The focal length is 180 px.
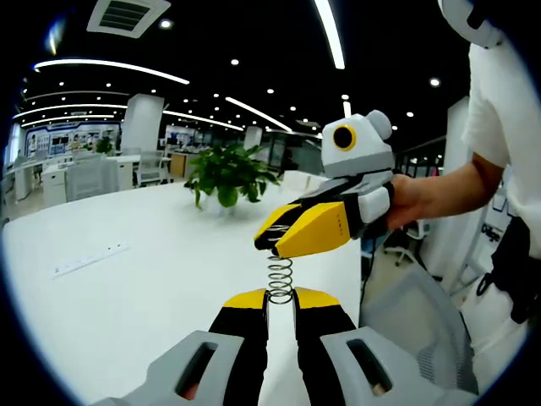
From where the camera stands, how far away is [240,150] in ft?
2.198

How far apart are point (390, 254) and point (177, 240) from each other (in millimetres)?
2769

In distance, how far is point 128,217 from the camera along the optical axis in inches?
19.95

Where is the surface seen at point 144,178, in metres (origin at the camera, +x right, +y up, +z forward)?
(-2.192, 0.444, 2.328)

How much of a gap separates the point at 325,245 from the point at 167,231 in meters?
0.567

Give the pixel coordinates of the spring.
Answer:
(280, 278)

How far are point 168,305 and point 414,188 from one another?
0.437 meters

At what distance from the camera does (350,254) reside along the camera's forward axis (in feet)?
1.927

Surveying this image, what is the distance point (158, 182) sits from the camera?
8.373 ft

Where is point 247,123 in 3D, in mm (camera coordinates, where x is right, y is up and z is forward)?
(-1057, 2875, 5768)

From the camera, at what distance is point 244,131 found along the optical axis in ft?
19.246

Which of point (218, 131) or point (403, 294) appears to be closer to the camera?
point (403, 294)

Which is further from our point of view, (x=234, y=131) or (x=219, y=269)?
(x=234, y=131)

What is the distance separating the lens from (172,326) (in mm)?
213

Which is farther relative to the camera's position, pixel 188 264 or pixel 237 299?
pixel 188 264

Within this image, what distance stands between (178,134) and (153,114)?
1412 mm

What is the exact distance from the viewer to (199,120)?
5574 millimetres

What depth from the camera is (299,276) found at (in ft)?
1.436
